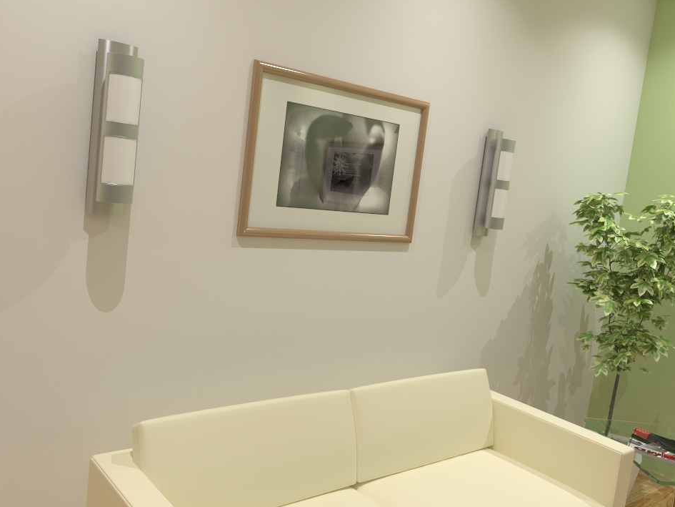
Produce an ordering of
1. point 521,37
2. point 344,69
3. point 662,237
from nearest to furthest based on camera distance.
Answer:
point 344,69 < point 521,37 < point 662,237

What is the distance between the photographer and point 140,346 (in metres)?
2.38

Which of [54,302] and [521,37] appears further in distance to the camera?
[521,37]

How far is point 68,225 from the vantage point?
2.15 m

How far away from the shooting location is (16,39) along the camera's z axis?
1.96 meters

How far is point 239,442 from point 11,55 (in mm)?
1487

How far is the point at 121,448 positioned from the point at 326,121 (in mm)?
1555

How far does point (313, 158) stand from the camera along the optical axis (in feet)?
8.98

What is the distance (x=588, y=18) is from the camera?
385 cm

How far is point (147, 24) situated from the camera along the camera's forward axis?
2.20m

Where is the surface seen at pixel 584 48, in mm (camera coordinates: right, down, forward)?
(1518, -1255, 3877)

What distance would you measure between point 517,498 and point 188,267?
5.47 feet

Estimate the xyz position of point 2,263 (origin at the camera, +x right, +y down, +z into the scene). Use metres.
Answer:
(-1.08, 0.03, 2.04)

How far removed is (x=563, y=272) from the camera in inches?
163

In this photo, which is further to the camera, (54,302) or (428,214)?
(428,214)

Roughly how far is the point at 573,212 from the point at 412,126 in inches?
62.8

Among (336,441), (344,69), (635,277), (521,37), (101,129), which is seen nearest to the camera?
(101,129)

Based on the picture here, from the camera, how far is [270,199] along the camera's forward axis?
263 centimetres

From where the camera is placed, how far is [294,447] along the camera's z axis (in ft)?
7.96

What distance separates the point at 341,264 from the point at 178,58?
3.80ft

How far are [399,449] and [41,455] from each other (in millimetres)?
1426

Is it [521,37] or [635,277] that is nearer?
[521,37]

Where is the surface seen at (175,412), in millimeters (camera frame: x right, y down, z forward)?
(-644, 633, 2523)
